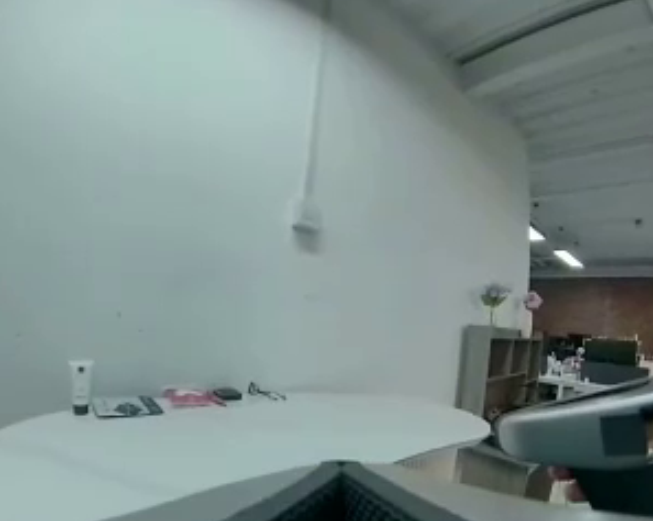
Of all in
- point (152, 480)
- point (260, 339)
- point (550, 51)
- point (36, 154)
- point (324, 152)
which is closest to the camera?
point (152, 480)

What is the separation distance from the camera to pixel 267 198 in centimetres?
98.7

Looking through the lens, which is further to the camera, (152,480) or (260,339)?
(260,339)

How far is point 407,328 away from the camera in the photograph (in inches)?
51.22

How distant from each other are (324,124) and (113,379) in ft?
3.338

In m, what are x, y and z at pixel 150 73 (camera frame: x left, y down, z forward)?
(0.474, -0.521, 0.804)

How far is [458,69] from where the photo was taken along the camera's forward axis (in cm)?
175.3

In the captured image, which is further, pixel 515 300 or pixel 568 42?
pixel 515 300

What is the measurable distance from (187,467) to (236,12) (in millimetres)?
1266

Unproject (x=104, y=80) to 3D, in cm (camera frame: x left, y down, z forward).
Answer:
(56.8, -48.2, 73.1)

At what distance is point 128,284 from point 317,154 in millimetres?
712

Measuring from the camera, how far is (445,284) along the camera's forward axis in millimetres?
1473

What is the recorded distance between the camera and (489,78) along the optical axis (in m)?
1.625

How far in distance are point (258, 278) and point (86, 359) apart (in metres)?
0.500

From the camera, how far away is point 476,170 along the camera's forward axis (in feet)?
5.688

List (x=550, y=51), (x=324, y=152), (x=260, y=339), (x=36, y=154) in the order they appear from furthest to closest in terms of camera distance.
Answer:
(x=550, y=51) → (x=324, y=152) → (x=260, y=339) → (x=36, y=154)

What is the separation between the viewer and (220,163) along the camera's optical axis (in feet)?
2.992

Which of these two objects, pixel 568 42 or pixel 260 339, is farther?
pixel 568 42

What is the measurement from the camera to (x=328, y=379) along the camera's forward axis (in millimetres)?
1057

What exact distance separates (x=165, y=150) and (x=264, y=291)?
474mm

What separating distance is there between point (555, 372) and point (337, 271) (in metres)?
3.593

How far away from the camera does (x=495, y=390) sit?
1.522 meters

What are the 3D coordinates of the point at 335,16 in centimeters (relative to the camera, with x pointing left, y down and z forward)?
(-3.3, -100.1, 122.3)
